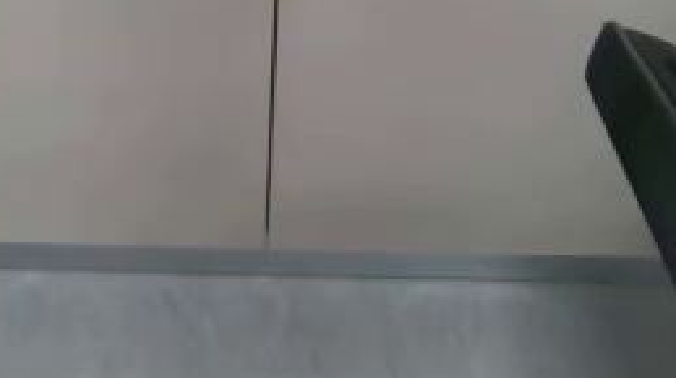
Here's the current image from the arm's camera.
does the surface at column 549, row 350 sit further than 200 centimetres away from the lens no
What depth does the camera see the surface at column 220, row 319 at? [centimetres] approx. 85.2 centimetres
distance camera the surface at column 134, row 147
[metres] approx. 0.676 metres
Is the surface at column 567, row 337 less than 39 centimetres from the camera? no
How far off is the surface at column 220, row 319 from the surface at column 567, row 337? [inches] approx. 13.4 inches
